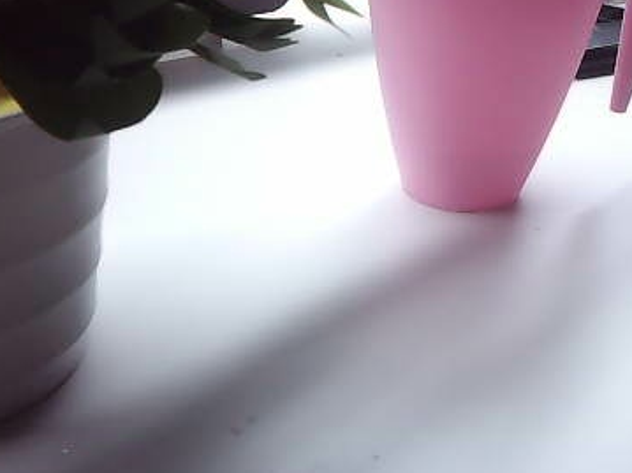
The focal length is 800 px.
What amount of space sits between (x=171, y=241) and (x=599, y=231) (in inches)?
10.26

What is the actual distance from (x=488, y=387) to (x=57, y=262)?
18.8 cm

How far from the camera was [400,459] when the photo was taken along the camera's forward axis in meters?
0.317

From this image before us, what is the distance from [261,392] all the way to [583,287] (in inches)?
7.63

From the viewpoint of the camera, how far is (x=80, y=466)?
1.032 ft

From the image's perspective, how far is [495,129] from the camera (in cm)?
45.6

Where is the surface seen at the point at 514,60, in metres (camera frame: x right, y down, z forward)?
(0.107, -0.095, 0.423)

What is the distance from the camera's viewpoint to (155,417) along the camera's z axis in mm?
338

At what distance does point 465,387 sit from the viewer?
0.355 metres

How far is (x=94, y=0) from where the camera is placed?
0.189 meters

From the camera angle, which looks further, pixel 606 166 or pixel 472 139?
pixel 606 166

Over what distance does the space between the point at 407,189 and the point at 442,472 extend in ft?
0.802

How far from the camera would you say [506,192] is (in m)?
0.503

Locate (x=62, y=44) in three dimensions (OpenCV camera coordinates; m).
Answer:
(-0.057, -0.044, 0.192)

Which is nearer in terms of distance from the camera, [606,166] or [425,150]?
[425,150]

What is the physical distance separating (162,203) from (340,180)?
4.60 inches

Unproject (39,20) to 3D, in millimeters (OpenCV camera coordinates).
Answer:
(-62, -50, 193)

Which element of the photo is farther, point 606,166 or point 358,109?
point 358,109

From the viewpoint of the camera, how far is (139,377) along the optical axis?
0.360 metres

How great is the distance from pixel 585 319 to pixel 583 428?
0.280 feet

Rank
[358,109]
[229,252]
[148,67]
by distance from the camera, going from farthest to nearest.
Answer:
1. [358,109]
2. [229,252]
3. [148,67]

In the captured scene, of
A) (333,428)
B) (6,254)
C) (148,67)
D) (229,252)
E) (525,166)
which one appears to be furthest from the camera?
(525,166)

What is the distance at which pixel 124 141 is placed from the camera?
0.585 m
